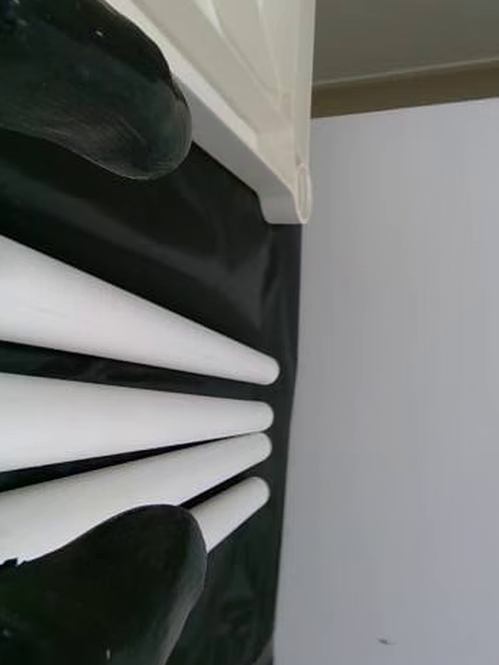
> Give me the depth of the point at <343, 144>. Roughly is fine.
618mm
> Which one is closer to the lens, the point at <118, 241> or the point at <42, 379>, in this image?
The point at <42, 379>
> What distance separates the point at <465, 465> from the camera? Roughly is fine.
551mm
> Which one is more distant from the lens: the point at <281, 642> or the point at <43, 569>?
The point at <281, 642>
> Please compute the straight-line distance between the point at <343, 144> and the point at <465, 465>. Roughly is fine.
348mm
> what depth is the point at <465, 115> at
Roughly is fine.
582mm
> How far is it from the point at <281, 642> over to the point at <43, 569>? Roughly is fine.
579mm
